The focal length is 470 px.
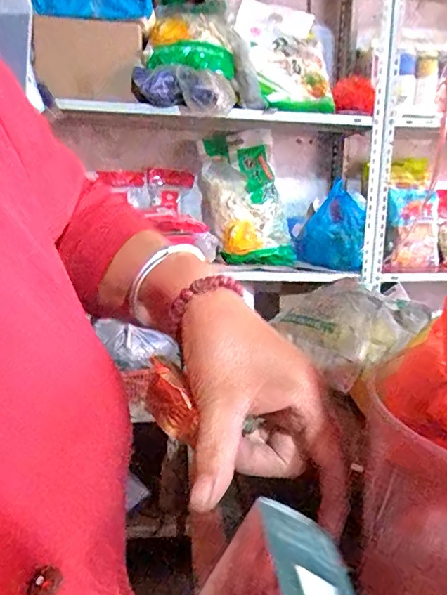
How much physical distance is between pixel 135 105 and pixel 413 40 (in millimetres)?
903

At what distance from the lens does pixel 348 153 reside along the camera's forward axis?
1.554 metres

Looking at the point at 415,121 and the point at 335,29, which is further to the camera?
the point at 335,29

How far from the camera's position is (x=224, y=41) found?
3.923ft

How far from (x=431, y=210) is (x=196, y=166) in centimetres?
78.7

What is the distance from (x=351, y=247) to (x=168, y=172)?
642 mm

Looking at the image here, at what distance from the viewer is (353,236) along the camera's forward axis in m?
1.425

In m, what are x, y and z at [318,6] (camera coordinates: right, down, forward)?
(0.287, -0.877, 1.426)

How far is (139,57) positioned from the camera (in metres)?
1.165

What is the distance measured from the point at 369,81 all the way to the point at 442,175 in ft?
1.600

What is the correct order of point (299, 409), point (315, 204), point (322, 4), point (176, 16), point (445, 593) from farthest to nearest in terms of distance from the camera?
1. point (315, 204)
2. point (322, 4)
3. point (176, 16)
4. point (299, 409)
5. point (445, 593)

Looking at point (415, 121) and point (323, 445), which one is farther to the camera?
point (415, 121)

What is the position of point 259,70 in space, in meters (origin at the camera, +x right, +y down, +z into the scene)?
(0.093, -0.587, 1.221)

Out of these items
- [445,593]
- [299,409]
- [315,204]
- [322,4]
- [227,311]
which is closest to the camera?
[445,593]

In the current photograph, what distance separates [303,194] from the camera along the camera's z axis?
166.3 cm

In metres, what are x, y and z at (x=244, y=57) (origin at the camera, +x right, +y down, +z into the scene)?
(0.053, -0.617, 1.212)

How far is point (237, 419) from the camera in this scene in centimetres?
25.6

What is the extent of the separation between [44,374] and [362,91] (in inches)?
56.22

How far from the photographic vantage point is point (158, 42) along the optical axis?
119.9 centimetres

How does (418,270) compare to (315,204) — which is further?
(315,204)

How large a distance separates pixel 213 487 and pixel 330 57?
153.2cm

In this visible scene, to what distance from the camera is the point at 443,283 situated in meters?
1.411

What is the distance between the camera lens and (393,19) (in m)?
1.237
